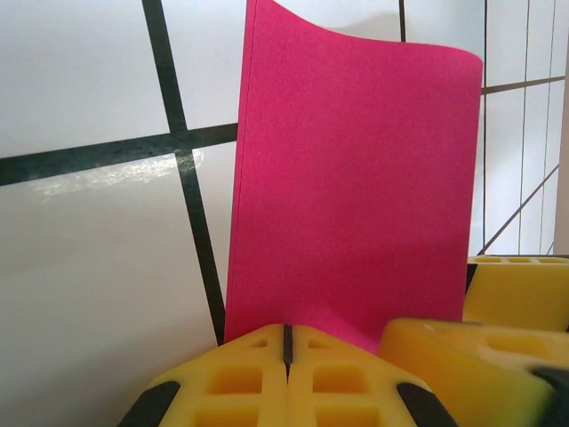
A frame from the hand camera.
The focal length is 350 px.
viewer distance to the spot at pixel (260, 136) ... 8.6cm
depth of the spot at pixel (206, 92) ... 7.5cm
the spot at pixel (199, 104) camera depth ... 7.4cm
